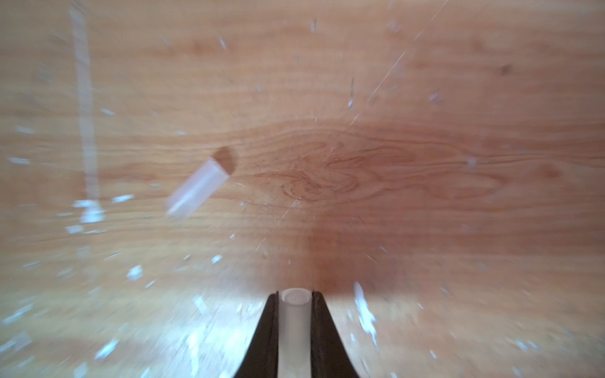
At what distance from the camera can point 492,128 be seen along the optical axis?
0.422 ft

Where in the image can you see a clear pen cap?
[295,314]

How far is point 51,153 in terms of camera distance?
135 mm

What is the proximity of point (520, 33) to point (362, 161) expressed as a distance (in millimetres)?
124

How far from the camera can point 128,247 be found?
0.428 feet

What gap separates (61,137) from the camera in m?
0.135

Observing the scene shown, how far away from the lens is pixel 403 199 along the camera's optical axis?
0.419ft

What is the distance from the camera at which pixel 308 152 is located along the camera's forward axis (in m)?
0.131

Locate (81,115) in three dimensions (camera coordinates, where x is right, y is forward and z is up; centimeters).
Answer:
(-13.7, 13.6, 4.0)

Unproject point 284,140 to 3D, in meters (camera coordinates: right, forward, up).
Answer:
(-0.007, 0.131, 0.024)

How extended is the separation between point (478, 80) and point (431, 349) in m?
0.153

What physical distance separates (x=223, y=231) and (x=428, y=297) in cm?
12.7

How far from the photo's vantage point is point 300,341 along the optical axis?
72 millimetres

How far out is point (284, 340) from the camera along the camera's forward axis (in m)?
0.066

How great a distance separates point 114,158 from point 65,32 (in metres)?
0.087
